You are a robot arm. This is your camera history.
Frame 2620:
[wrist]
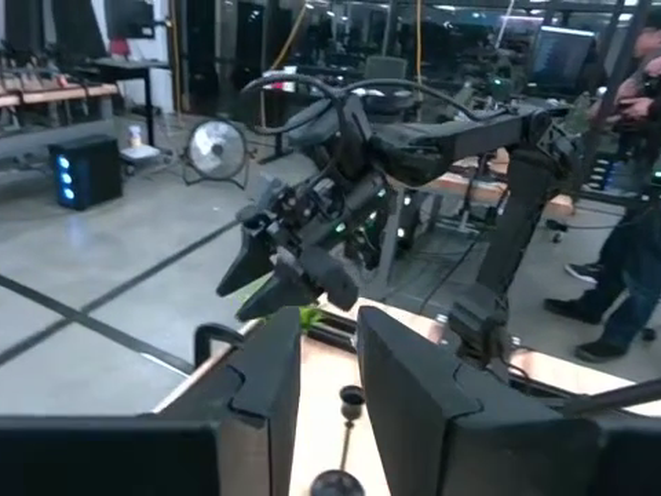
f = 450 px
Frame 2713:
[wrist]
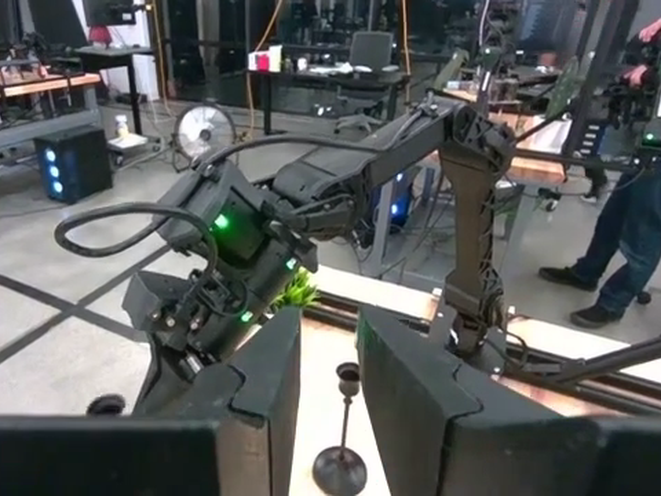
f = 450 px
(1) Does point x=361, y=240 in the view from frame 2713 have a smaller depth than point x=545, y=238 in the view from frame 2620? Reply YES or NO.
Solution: YES
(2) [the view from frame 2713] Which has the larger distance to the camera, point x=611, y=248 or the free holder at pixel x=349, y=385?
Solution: point x=611, y=248
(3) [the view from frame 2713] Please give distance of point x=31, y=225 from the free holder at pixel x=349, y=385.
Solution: 3.29m
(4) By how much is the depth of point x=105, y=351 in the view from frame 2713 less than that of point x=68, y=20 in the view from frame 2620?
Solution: 1.41m
